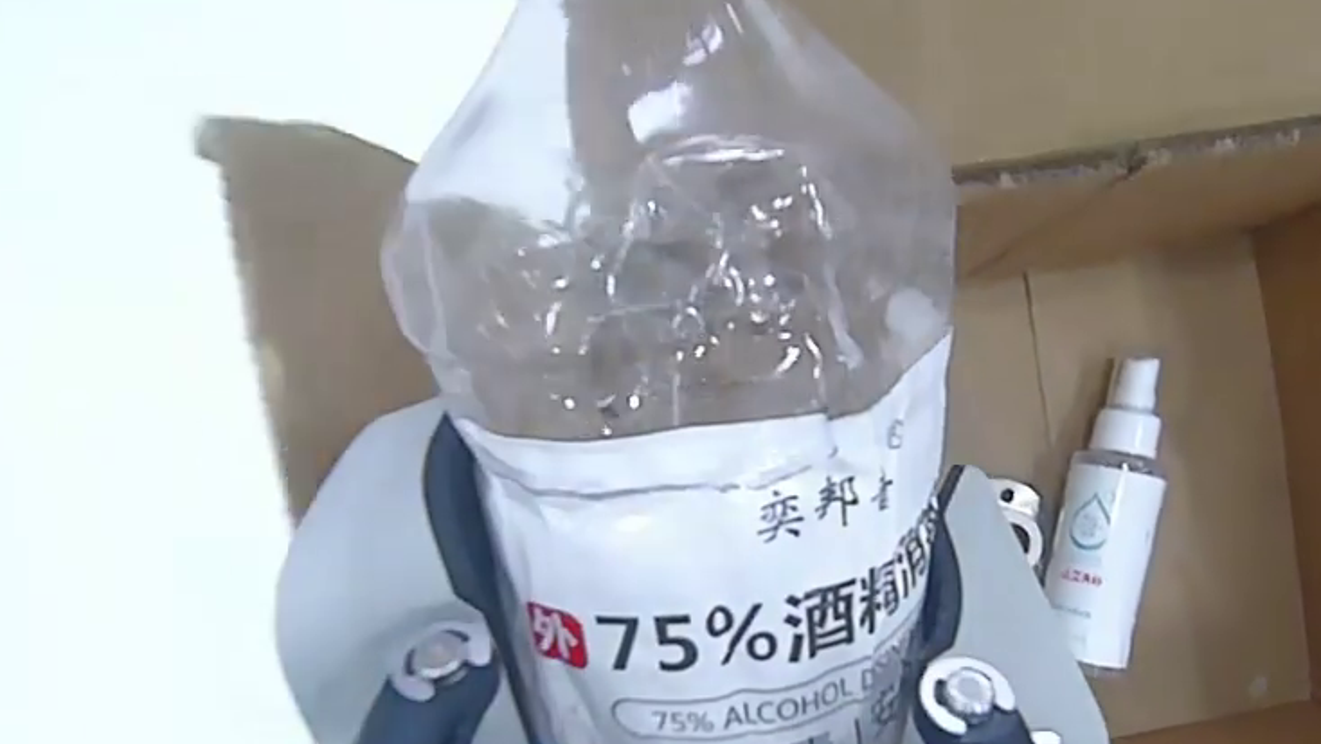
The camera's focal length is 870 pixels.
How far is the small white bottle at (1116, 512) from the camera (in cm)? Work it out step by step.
Real size ≈ 3.8 cm
Edges: (1062, 501), (1157, 521)
Size in the image = sqrt((1157 - 1062)^2 + (521 - 501)^2) = 97 px
Depth = focal length * real size / size in the image = 870 * 3.8 / 97 = 34.1 cm
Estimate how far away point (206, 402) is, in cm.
37.0
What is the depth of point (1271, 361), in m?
0.378
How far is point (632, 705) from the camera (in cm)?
9.4
